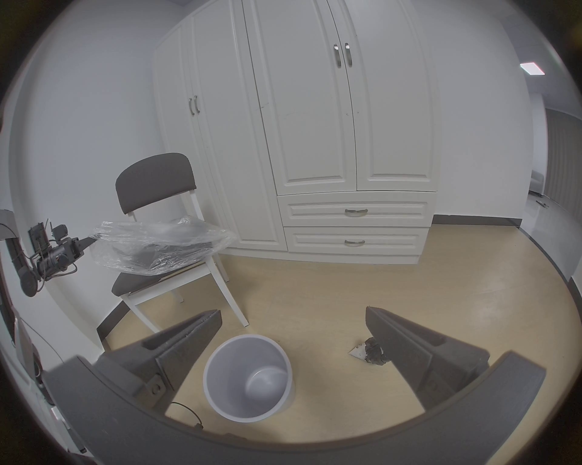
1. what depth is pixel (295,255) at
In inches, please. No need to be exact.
Somewhere near 40 inches.
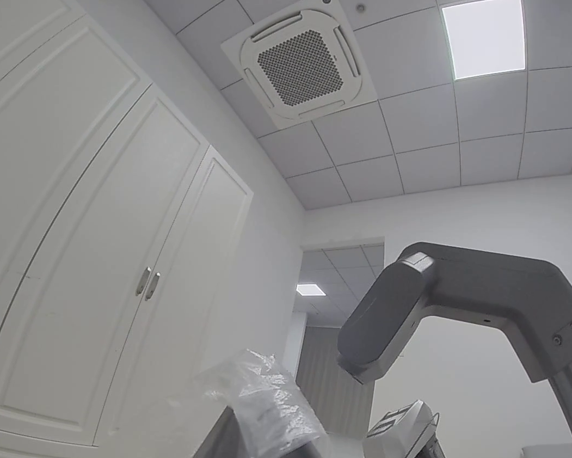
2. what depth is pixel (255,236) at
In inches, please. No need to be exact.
Somewhere near 100 inches.
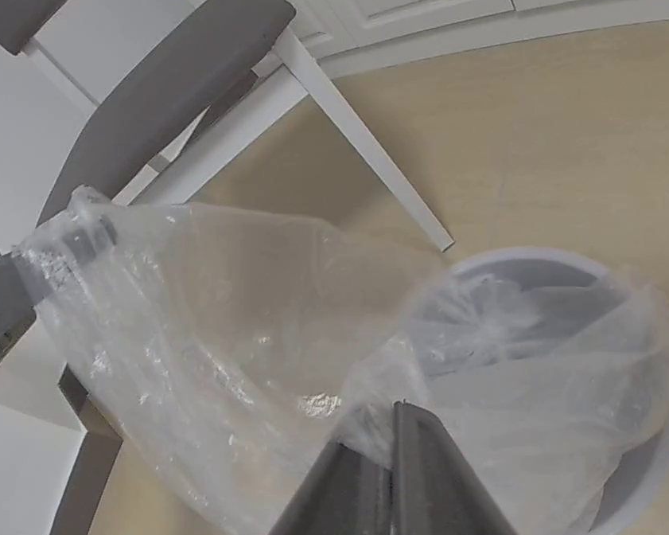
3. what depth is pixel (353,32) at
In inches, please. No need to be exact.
Somewhere near 35 inches.
